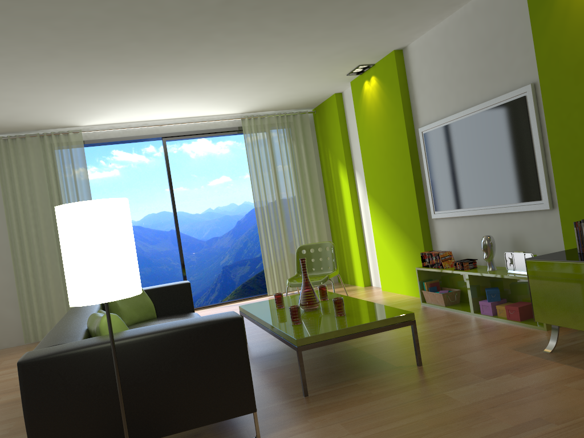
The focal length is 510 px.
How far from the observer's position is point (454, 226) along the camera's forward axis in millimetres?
4895

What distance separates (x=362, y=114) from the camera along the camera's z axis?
6132 millimetres

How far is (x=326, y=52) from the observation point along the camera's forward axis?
198 inches

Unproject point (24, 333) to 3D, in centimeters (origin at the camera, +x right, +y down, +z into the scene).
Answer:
(-329, 142, 623)

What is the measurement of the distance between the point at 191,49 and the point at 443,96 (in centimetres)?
235

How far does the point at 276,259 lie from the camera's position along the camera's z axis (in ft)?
23.8

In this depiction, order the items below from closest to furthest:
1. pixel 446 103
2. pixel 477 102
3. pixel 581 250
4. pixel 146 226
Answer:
pixel 581 250
pixel 477 102
pixel 446 103
pixel 146 226

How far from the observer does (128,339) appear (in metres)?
2.32

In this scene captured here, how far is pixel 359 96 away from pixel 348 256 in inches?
88.6

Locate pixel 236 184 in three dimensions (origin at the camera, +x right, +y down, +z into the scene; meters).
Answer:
(-1.46, -0.91, 13.31)

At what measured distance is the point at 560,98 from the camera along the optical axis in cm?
341

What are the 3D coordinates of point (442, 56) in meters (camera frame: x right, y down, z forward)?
(1.40, -1.51, 4.69)

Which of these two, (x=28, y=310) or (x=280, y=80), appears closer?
(x=280, y=80)

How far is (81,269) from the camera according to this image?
1.93 meters

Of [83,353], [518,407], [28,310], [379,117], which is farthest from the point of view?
[28,310]

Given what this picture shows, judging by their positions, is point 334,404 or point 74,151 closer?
point 334,404

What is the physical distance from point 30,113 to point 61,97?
69 centimetres

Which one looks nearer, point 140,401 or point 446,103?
point 140,401

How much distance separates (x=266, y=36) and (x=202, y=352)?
2938mm

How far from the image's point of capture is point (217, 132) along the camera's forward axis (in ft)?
23.7

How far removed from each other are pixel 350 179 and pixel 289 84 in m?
1.56

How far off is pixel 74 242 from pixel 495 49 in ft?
11.6

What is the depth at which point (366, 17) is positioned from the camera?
4.25m
